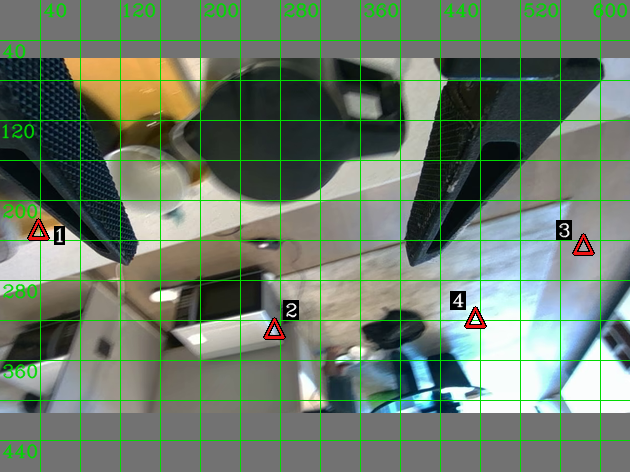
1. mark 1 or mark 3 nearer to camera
mark 1
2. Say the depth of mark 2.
approximately 189cm
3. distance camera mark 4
approximately 254cm
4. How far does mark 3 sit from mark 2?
approximately 179cm
